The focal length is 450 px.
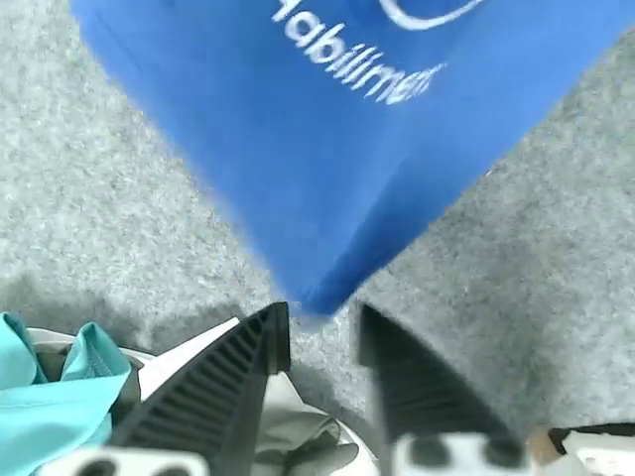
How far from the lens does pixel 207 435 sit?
0.08 m

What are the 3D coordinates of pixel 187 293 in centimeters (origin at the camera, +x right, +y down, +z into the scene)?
(-7.7, 3.2, 26.9)

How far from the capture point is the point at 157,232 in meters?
0.27

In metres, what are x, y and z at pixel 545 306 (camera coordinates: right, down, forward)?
(0.120, 0.036, 0.236)

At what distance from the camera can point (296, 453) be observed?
231mm

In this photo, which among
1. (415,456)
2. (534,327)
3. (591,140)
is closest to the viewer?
(415,456)

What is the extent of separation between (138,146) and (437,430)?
23.2 centimetres

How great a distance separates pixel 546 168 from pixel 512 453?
0.18 meters

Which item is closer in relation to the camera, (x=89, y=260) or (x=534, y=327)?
(x=534, y=327)

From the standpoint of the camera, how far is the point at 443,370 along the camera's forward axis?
0.10 meters

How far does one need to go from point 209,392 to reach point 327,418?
16.2 cm

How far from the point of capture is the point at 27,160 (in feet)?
0.89

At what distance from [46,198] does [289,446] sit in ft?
0.67

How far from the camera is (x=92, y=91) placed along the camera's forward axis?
0.26 meters

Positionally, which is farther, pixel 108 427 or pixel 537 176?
pixel 108 427

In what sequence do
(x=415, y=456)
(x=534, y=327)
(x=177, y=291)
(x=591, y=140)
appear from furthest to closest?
(x=177, y=291) > (x=534, y=327) > (x=591, y=140) > (x=415, y=456)

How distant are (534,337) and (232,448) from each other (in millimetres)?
205

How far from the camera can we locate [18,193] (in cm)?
27.6

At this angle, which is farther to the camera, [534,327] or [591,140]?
[534,327]

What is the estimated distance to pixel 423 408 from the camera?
0.289 ft

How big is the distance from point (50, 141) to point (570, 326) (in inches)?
12.20

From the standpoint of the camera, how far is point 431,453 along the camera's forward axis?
7.5cm

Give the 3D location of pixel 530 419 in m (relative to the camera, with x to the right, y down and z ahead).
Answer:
(0.119, 0.100, 0.249)
